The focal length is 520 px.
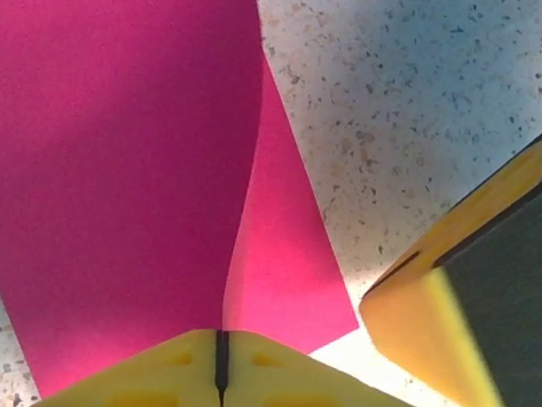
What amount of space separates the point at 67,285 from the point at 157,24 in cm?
7.8

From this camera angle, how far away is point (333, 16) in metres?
0.17

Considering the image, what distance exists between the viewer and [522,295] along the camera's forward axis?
0.339 ft

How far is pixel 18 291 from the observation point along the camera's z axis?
13.3 cm

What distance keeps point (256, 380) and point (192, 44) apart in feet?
0.35

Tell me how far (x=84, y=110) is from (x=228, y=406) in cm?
10.0

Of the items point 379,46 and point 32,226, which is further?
point 379,46

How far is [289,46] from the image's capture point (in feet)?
0.53

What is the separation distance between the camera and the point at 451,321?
4.33 inches

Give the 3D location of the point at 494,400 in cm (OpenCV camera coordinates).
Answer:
(4.4, 3.9, 11.0)

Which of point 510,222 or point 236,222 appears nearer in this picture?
point 510,222

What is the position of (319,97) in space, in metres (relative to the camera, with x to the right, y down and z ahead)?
(0.015, -0.034, 0.166)

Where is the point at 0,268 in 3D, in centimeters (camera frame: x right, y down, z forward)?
(-7.1, 1.7, 13.2)

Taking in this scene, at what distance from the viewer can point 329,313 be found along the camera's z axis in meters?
0.17

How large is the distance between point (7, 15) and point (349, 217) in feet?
0.38

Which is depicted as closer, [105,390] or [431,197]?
[105,390]

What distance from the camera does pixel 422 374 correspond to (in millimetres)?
128

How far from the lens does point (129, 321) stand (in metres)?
0.14

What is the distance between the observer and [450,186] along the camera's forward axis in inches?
7.25

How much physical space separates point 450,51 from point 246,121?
8.0 cm

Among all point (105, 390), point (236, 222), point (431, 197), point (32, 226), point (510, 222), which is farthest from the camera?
point (431, 197)

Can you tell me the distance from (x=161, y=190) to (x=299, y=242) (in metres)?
0.05

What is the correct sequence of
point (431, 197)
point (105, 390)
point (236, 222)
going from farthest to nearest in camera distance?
1. point (431, 197)
2. point (236, 222)
3. point (105, 390)
